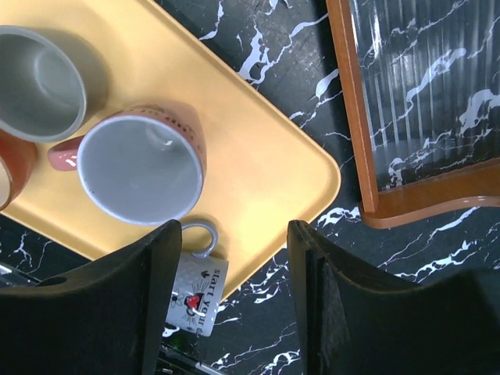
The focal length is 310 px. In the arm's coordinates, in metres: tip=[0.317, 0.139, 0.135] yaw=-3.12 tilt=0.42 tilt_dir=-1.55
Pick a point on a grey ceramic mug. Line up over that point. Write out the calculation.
Grey ceramic mug: at (52, 73)
Going straight down, the gripper lands at: (237, 147)
Gap right in the picture ≈ -0.131 m
Gap up in the picture ≈ 0.059 m
Picture right, in the arm's axes = (cos(yaw), sin(yaw)) = (cos(-3.12), sin(-3.12)) = (-1.000, -0.022)
Picture up, in the arm's axes = (-sin(yaw), cos(yaw)) = (0.022, -1.000)
Move = gap right * picture right + gap up * picture up = -0.131 * (-1.000, -0.022) + 0.059 * (0.022, -1.000) = (0.132, -0.056) m
Goal = tip + move = (0.317, 0.139) + (0.132, -0.056) = (0.449, 0.083) m
Length of the move = sqrt(0.132^2 + (-0.056)^2) = 0.143 m
Lined up before moving (within 0.02 m)? 0.143 >= 0.02, so no
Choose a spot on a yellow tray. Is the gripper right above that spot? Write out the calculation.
Yellow tray: at (271, 177)
Going straight down, the gripper lands at: (237, 147)
Gap right in the picture ≈ 0.029 m
Gap up in the picture ≈ -0.028 m
Picture right, in the arm's axes = (cos(yaw), sin(yaw)) = (cos(-3.12), sin(-3.12)) = (-1.000, -0.022)
Picture up, in the arm's axes = (-sin(yaw), cos(yaw)) = (0.022, -1.000)
Move = gap right * picture right + gap up * picture up = 0.029 * (-1.000, -0.022) + (-0.028) * (0.022, -1.000) = (-0.030, 0.027) m
Goal = tip + move = (0.317, 0.139) + (-0.030, 0.027) = (0.287, 0.166) m
Length of the move = sqrt((-0.030)^2 + 0.027^2) = 0.040 m
Lined up (within 0.02 m)? 0.040 >= 0.02, so no
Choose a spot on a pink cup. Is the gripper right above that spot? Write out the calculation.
Pink cup: at (139, 162)
Going straight down, the gripper lands at: (237, 147)
Gap right in the picture ≈ -0.066 m
Gap up in the picture ≈ 0.006 m (as if seen from straight overhead; perspective puts the point's pixel below the landing spot)
Picture right, in the arm's axes = (cos(yaw), sin(yaw)) = (cos(-3.12), sin(-3.12)) = (-1.000, -0.022)
Picture up, in the arm's axes = (-sin(yaw), cos(yaw)) = (0.022, -1.000)
Move = gap right * picture right + gap up * picture up = -0.066 * (-1.000, -0.022) + 0.006 * (0.022, -1.000) = (0.066, -0.005) m
Goal = tip + move = (0.317, 0.139) + (0.066, -0.005) = (0.383, 0.134) m
Length of the move = sqrt(0.066^2 + (-0.005)^2) = 0.066 m
Lined up (within 0.02 m)? 0.066 >= 0.02, so no
